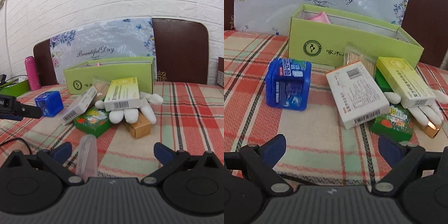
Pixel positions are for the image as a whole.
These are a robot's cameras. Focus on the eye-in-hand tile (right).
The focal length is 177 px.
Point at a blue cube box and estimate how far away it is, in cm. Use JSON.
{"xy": [288, 85], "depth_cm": 21.4}
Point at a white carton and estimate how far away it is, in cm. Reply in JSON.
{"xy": [357, 94], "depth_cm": 24.2}
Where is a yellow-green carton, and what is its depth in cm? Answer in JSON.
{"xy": [405, 81], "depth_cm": 28.0}
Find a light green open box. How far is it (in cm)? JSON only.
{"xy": [353, 44], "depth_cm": 32.8}
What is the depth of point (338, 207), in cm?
5.1
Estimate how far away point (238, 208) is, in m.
0.045
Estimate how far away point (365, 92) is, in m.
0.240
